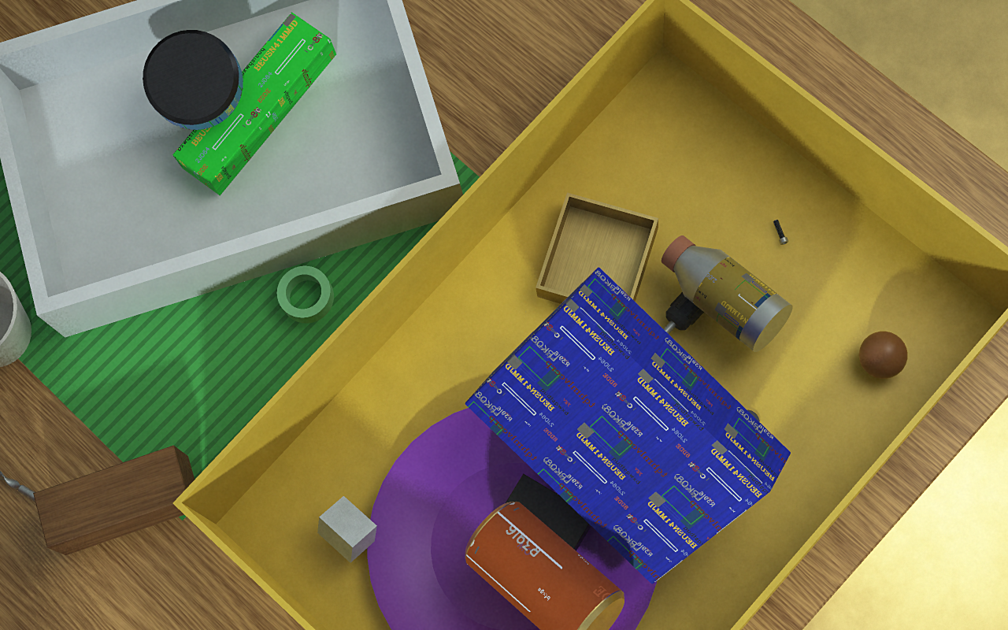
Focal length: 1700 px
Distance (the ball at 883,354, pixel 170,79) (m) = 0.7
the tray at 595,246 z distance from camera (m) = 1.5
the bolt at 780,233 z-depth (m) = 1.5
